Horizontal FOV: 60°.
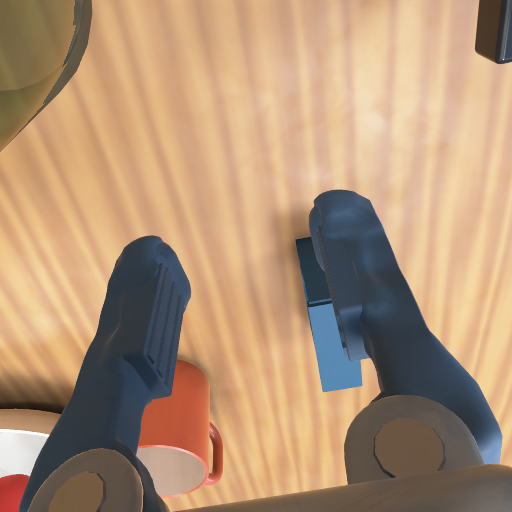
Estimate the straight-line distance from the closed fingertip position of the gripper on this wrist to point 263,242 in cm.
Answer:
24.0

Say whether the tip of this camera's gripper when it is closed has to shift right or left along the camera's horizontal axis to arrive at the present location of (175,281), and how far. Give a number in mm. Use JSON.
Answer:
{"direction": "left", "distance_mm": 19}

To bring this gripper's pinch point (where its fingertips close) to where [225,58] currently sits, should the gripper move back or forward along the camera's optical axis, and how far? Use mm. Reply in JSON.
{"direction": "forward", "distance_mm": 154}

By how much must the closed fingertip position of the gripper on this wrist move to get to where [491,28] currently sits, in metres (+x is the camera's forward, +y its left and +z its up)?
(0.001, -0.068, 0.062)

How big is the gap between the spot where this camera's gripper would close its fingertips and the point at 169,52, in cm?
20.1

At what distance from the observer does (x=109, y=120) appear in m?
0.296

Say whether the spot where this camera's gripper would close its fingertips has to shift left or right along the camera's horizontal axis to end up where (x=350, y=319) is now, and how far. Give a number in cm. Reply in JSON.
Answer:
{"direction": "right", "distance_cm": 2.1}

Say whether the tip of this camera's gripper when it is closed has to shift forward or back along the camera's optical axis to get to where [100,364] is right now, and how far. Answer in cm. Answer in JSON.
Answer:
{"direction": "back", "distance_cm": 3.1}

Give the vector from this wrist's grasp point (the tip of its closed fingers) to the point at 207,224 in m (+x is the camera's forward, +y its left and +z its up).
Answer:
(0.226, 0.035, 0.023)

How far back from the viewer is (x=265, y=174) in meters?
0.326

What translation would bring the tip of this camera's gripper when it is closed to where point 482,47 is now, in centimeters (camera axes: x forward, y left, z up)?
(0.8, -6.9, 6.0)

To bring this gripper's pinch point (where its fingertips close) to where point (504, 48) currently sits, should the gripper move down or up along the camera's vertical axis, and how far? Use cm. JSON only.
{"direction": "up", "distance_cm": 5.5}

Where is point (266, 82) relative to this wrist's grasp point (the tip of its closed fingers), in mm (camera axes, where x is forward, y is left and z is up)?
(164, -9, 110)

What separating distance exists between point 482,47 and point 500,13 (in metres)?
0.013

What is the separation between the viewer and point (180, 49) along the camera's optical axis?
0.895ft

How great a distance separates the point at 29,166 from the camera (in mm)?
313

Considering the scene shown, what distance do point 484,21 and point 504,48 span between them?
1.1cm

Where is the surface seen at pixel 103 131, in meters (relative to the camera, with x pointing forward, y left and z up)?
(0.301, 0.103, 0.084)

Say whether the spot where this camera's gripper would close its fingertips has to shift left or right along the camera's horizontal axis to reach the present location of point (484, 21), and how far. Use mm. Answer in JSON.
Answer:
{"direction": "right", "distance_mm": 68}

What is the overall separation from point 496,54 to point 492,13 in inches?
0.42
